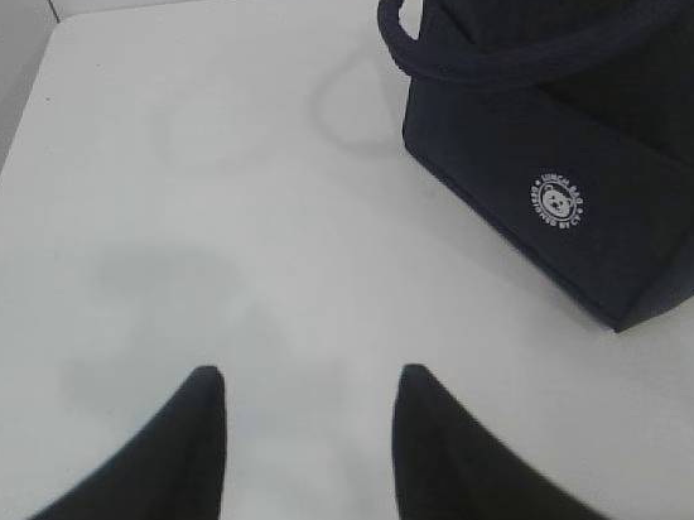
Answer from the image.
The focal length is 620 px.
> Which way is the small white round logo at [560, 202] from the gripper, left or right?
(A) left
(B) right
B
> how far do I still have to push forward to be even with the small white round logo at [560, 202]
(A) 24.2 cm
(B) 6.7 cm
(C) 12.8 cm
A
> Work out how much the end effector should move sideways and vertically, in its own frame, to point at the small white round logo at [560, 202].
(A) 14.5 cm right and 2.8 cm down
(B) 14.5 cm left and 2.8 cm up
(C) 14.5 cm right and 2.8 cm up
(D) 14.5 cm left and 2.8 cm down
A
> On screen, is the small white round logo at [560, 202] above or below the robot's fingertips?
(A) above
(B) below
A
